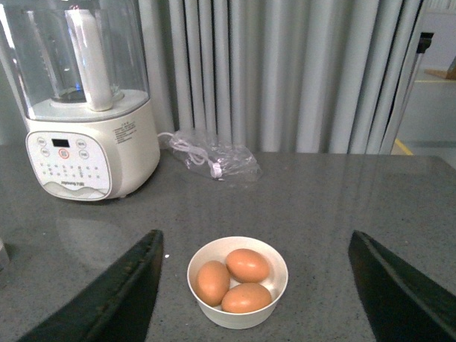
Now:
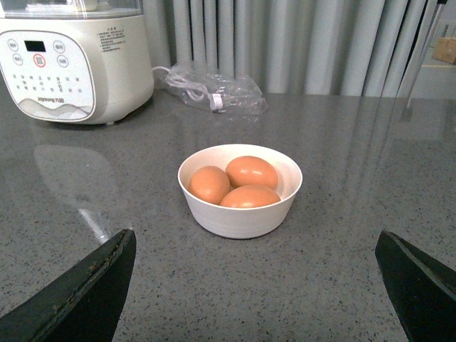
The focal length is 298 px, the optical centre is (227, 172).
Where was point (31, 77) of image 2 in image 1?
[56, 166]
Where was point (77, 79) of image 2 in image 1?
[96, 168]
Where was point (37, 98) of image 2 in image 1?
[61, 182]
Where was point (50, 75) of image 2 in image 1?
[72, 165]
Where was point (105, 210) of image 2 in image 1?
hidden
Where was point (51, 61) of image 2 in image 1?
[74, 154]
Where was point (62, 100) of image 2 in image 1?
[82, 183]
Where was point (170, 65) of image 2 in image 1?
[173, 128]
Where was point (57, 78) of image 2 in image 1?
[79, 167]
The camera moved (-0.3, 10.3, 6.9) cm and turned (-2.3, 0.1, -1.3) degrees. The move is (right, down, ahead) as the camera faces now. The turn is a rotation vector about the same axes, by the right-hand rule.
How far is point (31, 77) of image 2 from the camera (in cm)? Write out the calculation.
Match in image 1: (56, 166)
Lens distortion: small
With the camera's turn undone = (56, 166) rotated by (2.3, -0.1, 1.3) degrees = (55, 150)
Shift in y = 150 - 77 = 73 px
Pixels from centre = 150 - 172 = -22 px
Depth = (focal length · move down - pixels from centre · move ahead) / shift = (298 · 10.3 - (-22) · 6.9) / 73 = (3069.4 - (-151.8)) / 73 = 3221.2 / 73 = 44.1 cm
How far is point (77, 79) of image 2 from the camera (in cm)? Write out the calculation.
Match in image 1: (96, 168)
Lens distortion: small
With the camera's turn undone = (96, 168) rotated by (2.3, -0.1, 1.3) degrees = (95, 153)
Shift in y = 153 - 79 = 74 px
Pixels from centre = 153 - 172 = -19 px
Depth = (focal length · move down - pixels from centre · move ahead) / shift = (298 · 10.3 - (-19) · 6.9) / 74 = (3069.4 - (-131.1)) / 74 = 3200.5 / 74 = 43.2 cm
